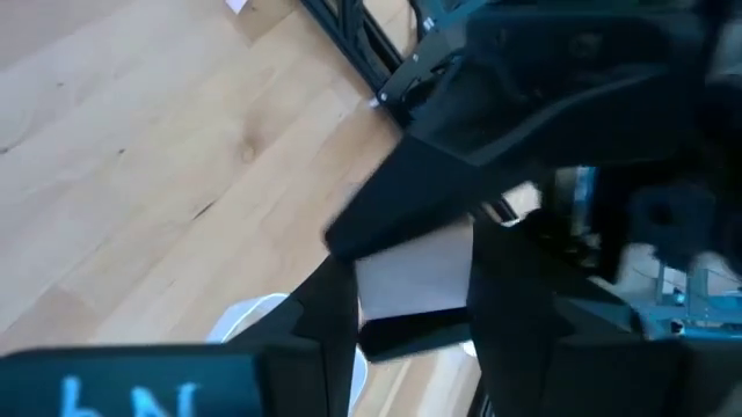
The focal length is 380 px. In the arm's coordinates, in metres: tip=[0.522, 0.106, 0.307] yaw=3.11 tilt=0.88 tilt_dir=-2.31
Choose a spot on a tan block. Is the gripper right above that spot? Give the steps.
Tan block: at (413, 278)
Spot straight below the gripper: (406, 269)
Offset right in the image: about -0.008 m
Offset up in the image: about -0.003 m
Image right, in the arm's axes = (cos(yaw), sin(yaw)) = (cos(3.11), sin(3.11)) = (-1.000, 0.032)
Image up, in the arm's axes = (-sin(yaw), cos(yaw)) = (-0.032, -1.000)
Move = offset right * image right + offset up * image up = -0.008 * (-1.000, 0.032) + (-0.003) * (-0.032, -1.000) = (0.008, 0.003) m
New position = tip + move = (0.522, 0.106) + (0.008, 0.003) = (0.530, 0.109) m
Distance to move = sqrt(0.008^2 + 0.003^2) = 0.009 m
Lined up (within 0.02 m)? 0.009 < 0.02, so yes
